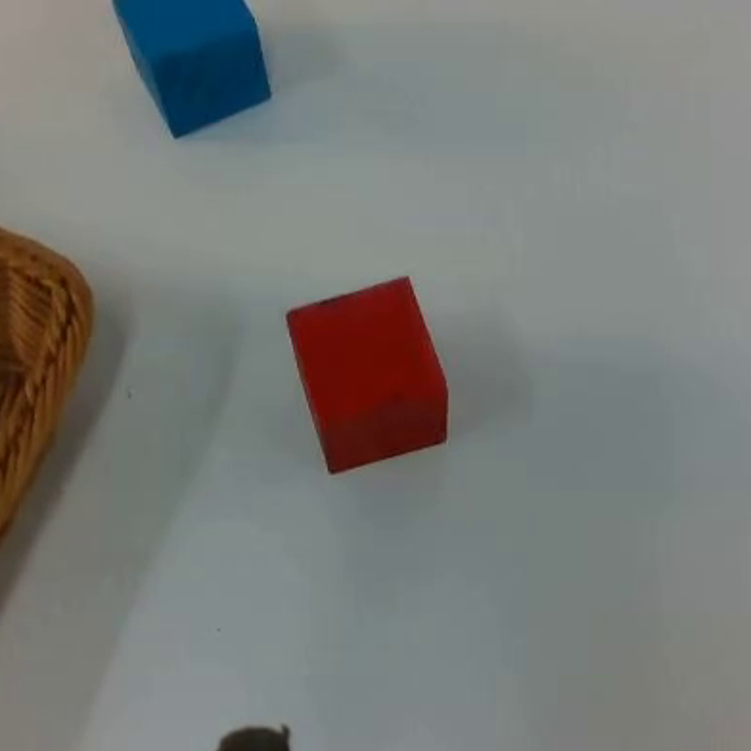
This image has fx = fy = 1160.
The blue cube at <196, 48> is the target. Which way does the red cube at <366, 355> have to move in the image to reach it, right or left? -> left
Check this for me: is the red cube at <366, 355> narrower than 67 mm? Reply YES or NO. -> YES
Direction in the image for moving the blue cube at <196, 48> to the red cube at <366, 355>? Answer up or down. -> down
